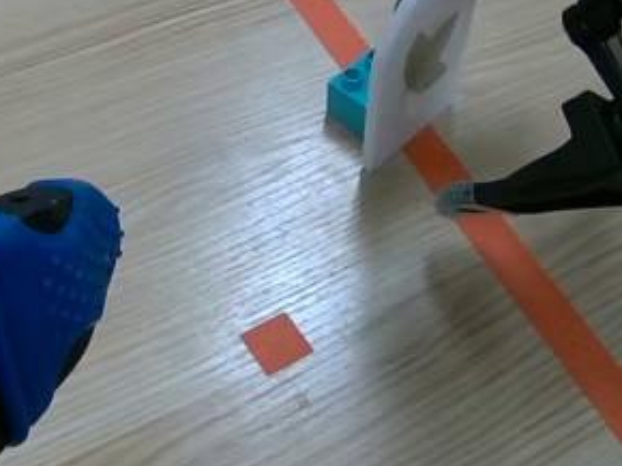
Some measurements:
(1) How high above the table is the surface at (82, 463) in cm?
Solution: 0.0
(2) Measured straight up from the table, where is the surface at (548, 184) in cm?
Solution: 6.7
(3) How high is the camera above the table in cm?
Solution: 29.3
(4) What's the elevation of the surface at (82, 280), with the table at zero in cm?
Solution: 19.8
